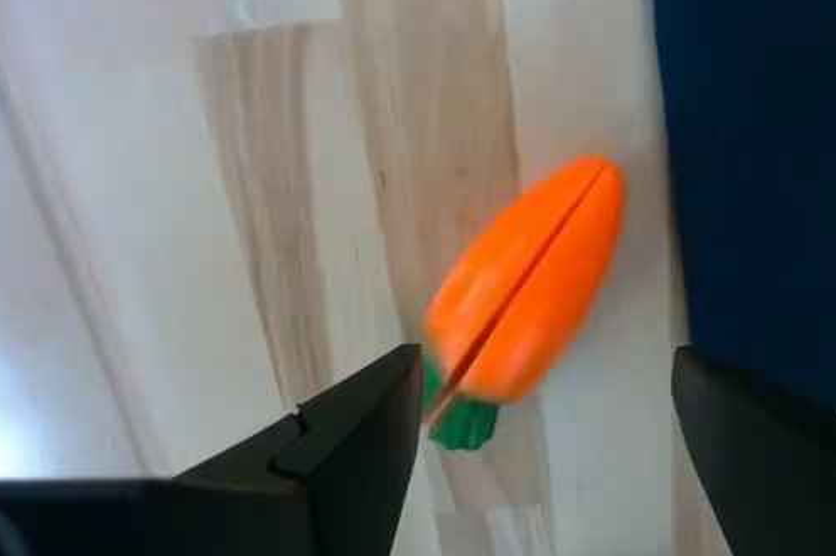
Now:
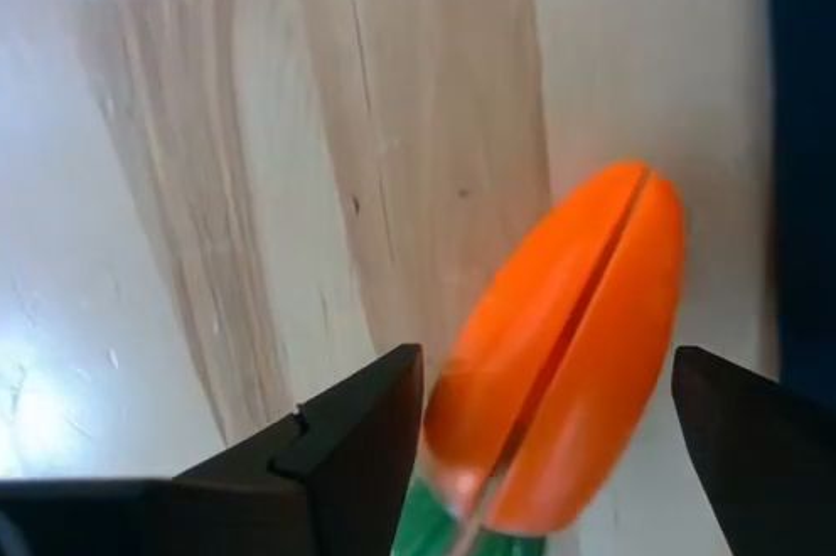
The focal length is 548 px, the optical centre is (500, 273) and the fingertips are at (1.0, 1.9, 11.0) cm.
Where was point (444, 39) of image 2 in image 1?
[446, 63]
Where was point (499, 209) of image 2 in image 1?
[484, 183]
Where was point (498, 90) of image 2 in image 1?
[482, 98]
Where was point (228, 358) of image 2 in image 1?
[283, 297]
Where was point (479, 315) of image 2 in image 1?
[465, 262]
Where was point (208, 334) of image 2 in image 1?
[269, 280]
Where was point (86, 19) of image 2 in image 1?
[201, 55]
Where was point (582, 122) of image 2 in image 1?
[540, 120]
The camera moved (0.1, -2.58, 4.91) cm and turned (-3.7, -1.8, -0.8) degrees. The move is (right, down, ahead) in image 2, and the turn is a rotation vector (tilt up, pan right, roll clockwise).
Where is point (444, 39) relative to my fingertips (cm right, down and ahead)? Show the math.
Same point in image 1: (446, 63)
Lens distortion: small, but there's too little parallax to triangulate reliably
Estimated depth ≈ 10.6 cm
Right of the camera = (x - centre x) · depth / focal length = (444 - 500) · 10.6 / 548 = -1.1 cm
Down from the camera = (y - centre y) · depth / focal length = (39 - 273) · 10.6 / 548 = -4.5 cm
Offset = (right, down, depth) - fingertips = (-1.1, -4.5, 10.6) - (1.0, 1.9, 11.0) = (-2.1, -6.4, -0.4) cm
Would closing now pinch that exact spot? no
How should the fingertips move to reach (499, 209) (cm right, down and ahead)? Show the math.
Same point in image 1: (484, 183)
Lens distortion: small
Without the rotation = (484, 183) rotated by (3.7, 1.8, 0.8) degrees = (503, 146)
Disparity in y = 146 - 209 = -63 px
Pixels from centre = 146 - 273 = -127 px
Depth = (focal length · move down - pixels from centre · move ahead) / disparity = (548 · (-2.58) - (-127) · 4.91) / (-63) = (-1413.84 - (-623.57)) / (-63) = -790.27 / (-63) = 12.5 cm
Right of the camera = (x - centre x) · depth / focal length = (499 - 500) · 12.5 / 548 = 0.0 cm
Down from the camera = (y - centre y) · depth / focal length = (209 - 273) · 12.5 / 548 = -1.5 cm
Offset = (right, down, depth) - fingertips = (0.0, -1.5, 12.5) - (1.0, 1.9, 11.0) = (-1.0, -3.4, 1.5) cm
Would closing now pinch that exact spot? no
